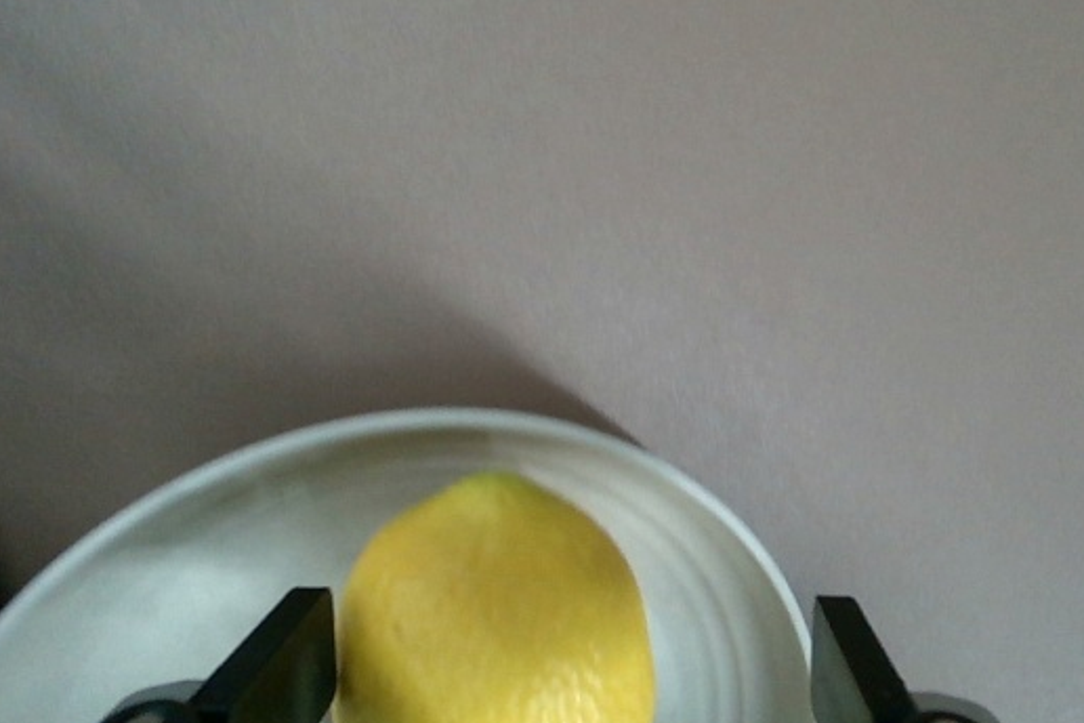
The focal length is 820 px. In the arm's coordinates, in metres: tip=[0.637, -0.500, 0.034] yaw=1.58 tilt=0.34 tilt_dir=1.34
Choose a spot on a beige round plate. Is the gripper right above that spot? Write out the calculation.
Beige round plate: pixel (736, 656)
Going straight down, the gripper lands at: (575, 634)
Offset right in the picture ≈ 0.047 m
Offset up in the picture ≈ -0.027 m
Picture right, in the arm's axes = (cos(yaw), sin(yaw)) = (cos(1.58), sin(1.58)) = (-0.009, 1.000)
Picture up, in the arm's axes = (-sin(yaw), cos(yaw)) = (-1.000, -0.009)
Move = offset right × picture right + offset up × picture up = 0.047 × (-0.009, 1.000) + (-0.027) × (-1.000, -0.009) = (0.027, 0.047) m
New position = tip + move = (0.637, -0.500) + (0.027, 0.047) = (0.664, -0.453) m
Length of the move = √(0.027² + 0.047²) = 0.054 m
Lined up (within 0.02 m)? 0.054 ≥ 0.02, so no
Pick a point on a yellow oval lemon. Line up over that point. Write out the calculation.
Yellow oval lemon: pixel (496, 656)
Going straight down, the gripper lands at: (575, 634)
Offset right in the picture ≈ -0.020 m
Offset up in the picture ≈ 0.013 m (as if seen from straight overhead; perspective puts the point's pixel below the landing spot)
Picture right, in the arm's axes = (cos(yaw), sin(yaw)) = (cos(1.58), sin(1.58)) = (-0.009, 1.000)
Picture up, in the arm's axes = (-sin(yaw), cos(yaw)) = (-1.000, -0.009)
Move = offset right × picture right + offset up × picture up = -0.020 × (-0.009, 1.000) + 0.013 × (-1.000, -0.009) = (-0.013, -0.020) m
New position = tip + move = (0.637, -0.500) + (-0.013, -0.020) = (0.624, -0.520) m
Length of the move = √((-0.013)² + (-0.020)²) = 0.024 m
Already lined up (within 0.02 m)? 0.024 ≥ 0.02, so no
